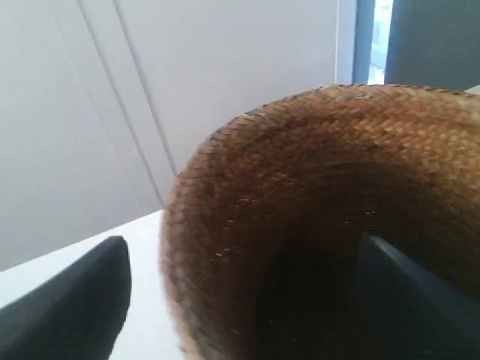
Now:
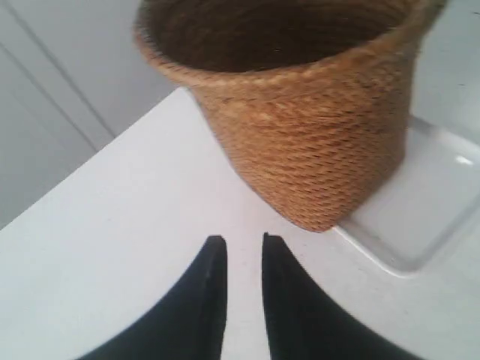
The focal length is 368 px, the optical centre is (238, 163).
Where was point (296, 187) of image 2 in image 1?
out of view
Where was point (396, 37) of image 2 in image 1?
out of view
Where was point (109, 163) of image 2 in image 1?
[139, 231]
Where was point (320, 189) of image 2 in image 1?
out of view
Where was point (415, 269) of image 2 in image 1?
out of view
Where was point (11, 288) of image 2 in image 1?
out of view
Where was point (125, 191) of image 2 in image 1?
[136, 279]
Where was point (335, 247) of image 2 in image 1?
out of view
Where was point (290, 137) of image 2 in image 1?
out of view
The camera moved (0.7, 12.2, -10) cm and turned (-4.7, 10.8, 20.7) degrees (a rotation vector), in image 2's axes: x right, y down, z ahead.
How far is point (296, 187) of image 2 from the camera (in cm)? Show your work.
In image 1: out of view, so can't triangulate
Estimated depth ≈ 32.7 cm
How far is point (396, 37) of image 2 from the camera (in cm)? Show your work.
In image 1: out of view, so can't triangulate
Estimated depth ≈ 22.6 cm
